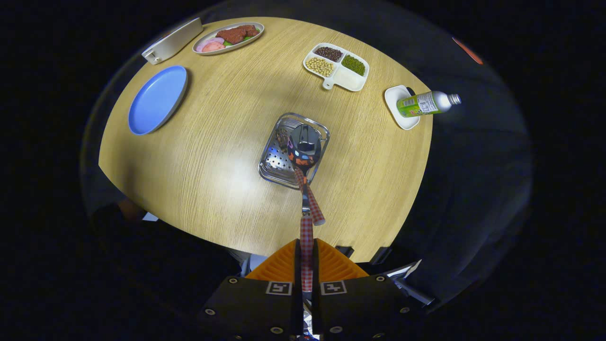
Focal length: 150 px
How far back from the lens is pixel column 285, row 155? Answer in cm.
The camera is 27.8 cm from pixel column 285, row 155.
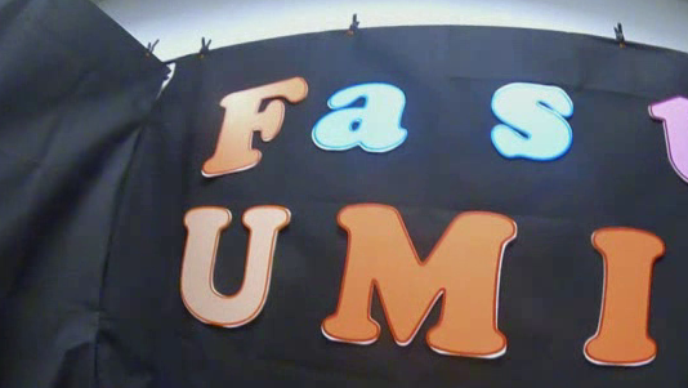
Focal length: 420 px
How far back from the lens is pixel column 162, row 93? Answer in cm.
The camera is 133.7 cm from pixel column 162, row 93.
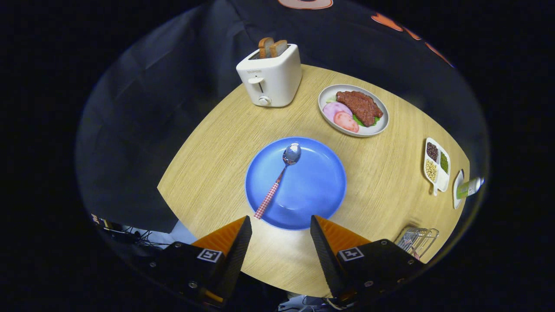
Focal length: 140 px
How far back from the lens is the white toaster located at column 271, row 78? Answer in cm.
The camera is 27.3 cm from the white toaster located at column 271, row 78.
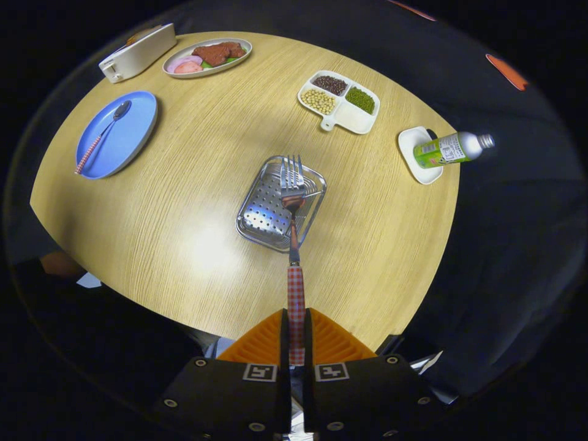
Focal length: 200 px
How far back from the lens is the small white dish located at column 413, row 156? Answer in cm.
The camera is 33.4 cm from the small white dish located at column 413, row 156.
